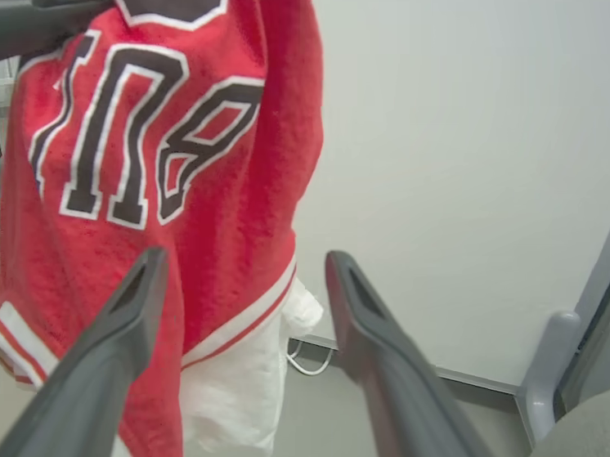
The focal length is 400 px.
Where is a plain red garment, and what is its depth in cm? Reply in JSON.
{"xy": [163, 148], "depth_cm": 12.9}
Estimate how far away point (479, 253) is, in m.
0.59
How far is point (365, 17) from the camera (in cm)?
52.0
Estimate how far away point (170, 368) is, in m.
0.15
